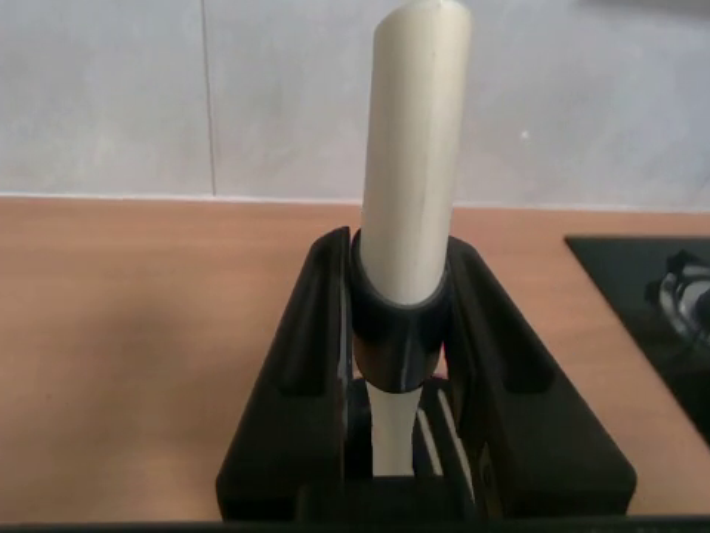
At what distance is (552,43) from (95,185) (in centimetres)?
61.7

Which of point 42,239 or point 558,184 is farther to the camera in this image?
point 558,184

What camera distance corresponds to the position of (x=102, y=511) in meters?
0.363

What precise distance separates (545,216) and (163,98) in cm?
51.9

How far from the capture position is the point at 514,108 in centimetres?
65.7

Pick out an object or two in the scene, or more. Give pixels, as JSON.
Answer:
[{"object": "cream utensil", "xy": [420, 133]}]

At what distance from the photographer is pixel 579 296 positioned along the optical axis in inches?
20.92

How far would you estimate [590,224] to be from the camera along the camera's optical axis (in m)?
0.649

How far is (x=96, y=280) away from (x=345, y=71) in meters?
0.377

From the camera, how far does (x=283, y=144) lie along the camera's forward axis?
651 mm

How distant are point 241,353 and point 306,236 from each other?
7.85 inches

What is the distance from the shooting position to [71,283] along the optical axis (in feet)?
1.684

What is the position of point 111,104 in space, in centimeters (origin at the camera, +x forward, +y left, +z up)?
(57.2, 28.9, 19.3)

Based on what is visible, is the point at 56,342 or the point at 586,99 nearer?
the point at 56,342

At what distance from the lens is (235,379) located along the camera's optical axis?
47.1 centimetres

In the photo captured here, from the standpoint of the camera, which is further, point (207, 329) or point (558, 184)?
point (558, 184)

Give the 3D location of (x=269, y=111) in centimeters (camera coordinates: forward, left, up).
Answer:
(61.3, 10.8, 19.7)

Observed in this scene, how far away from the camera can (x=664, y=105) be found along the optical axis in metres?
0.657
